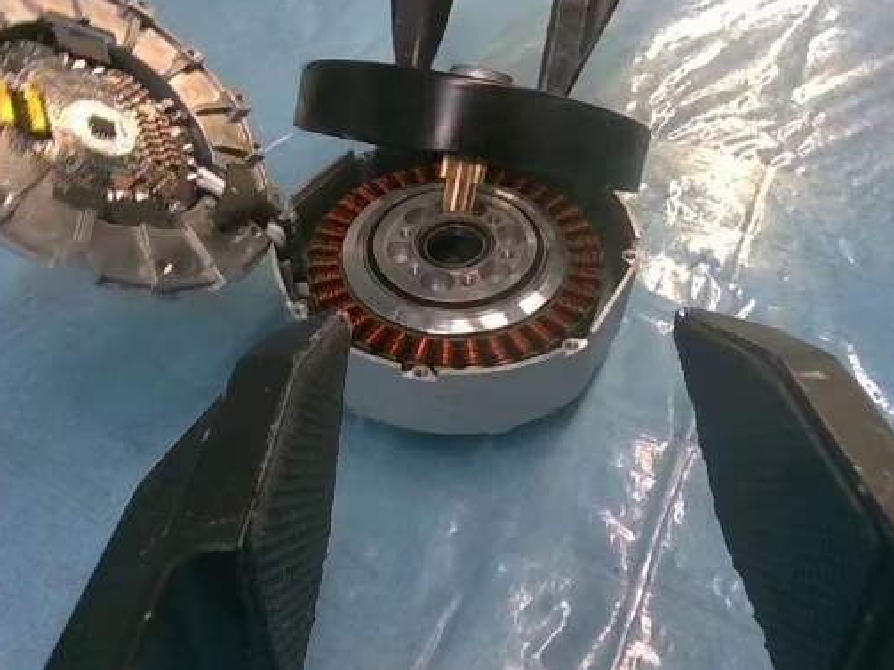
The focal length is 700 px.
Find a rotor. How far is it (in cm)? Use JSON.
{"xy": [471, 123], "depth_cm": 14.1}
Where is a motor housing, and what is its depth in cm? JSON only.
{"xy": [452, 285], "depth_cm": 17.2}
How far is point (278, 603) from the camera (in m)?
0.07
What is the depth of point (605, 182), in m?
0.15
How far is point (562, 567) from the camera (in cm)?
15.0
